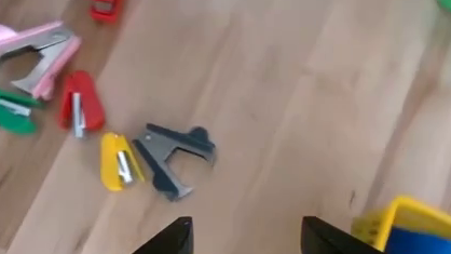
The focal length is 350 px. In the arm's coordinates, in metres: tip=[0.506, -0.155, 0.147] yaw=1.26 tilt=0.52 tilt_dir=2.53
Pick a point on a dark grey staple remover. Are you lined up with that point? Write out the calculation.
Dark grey staple remover: at (159, 147)
Where the gripper would land: (199, 223)
Error right in the picture ~ -0.031 m
Error up in the picture ~ 0.050 m
Picture right, in the arm's axes = (cos(yaw), sin(yaw)) = (cos(1.26), sin(1.26)) = (0.306, 0.952)
Picture up, in the arm's axes = (-sin(yaw), cos(yaw)) = (-0.952, 0.306)
Move = error right * picture right + error up * picture up = -0.031 * (0.306, 0.952) + 0.050 * (-0.952, 0.306) = (-0.057, -0.014) m
Target = tip + move = (0.506, -0.155) + (-0.057, -0.014) = (0.449, -0.169) m
Length of the move = sqrt((-0.057)**2 + (-0.014)**2) = 0.059 m
Lined up (within 0.02 m)? 0.059 >= 0.02, so no
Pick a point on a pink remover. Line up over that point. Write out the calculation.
Pink remover: at (29, 45)
Where the gripper would land: (199, 223)
Error right in the picture ~ -0.118 m
Error up in the picture ~ 0.115 m
Picture right, in the arm's axes = (cos(yaw), sin(yaw)) = (cos(1.26), sin(1.26)) = (0.306, 0.952)
Picture up, in the arm's axes = (-sin(yaw), cos(yaw)) = (-0.952, 0.306)
Move = error right * picture right + error up * picture up = -0.118 * (0.306, 0.952) + 0.115 * (-0.952, 0.306) = (-0.146, -0.077) m
Target = tip + move = (0.506, -0.155) + (-0.146, -0.077) = (0.360, -0.232) m
Length of the move = sqrt((-0.146)**2 + (-0.077)**2) = 0.165 m
Already lined up (within 0.02 m)? 0.165 >= 0.02, so no
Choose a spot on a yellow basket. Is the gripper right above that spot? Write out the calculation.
Yellow basket: at (450, 226)
Where the gripper would land: (199, 223)
Error right in the picture ~ 0.153 m
Error up in the picture ~ -0.001 m
Picture right, in the arm's axes = (cos(yaw), sin(yaw)) = (cos(1.26), sin(1.26)) = (0.306, 0.952)
Picture up, in the arm's axes = (-sin(yaw), cos(yaw)) = (-0.952, 0.306)
Move = error right * picture right + error up * picture up = 0.153 * (0.306, 0.952) + (-0.001) * (-0.952, 0.306) = (0.048, 0.145) m
Target = tip + move = (0.506, -0.155) + (0.048, 0.145) = (0.554, -0.010) m
Length of the move = sqrt(0.048**2 + 0.145**2) = 0.153 m
Lined up (within 0.02 m)? 0.153 >= 0.02, so no
